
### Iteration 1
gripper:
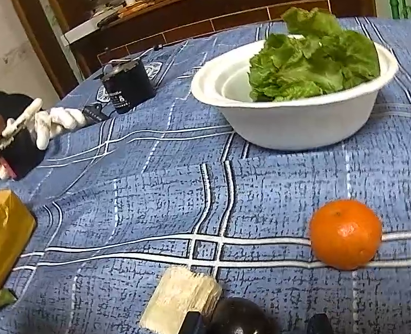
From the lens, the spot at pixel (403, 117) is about 209 mm away.
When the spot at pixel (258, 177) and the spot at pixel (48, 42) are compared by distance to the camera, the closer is the spot at pixel (258, 177).
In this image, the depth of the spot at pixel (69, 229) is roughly 224 mm.
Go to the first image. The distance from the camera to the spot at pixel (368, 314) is 108 mm.

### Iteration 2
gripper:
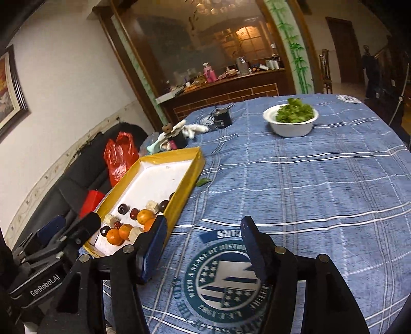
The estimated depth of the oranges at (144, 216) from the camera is 279 mm.
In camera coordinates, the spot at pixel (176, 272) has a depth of 192 mm.
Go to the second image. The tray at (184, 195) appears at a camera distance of 300 mm.
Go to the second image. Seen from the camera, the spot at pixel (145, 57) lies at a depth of 1163 mm.
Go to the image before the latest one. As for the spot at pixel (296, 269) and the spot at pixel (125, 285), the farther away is the spot at pixel (125, 285).
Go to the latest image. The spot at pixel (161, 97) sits 1318 mm from the camera.
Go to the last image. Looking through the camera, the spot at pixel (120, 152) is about 918 mm away.
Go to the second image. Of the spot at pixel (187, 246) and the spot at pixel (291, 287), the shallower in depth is the spot at pixel (291, 287).
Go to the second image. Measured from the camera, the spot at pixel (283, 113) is 341 mm away.
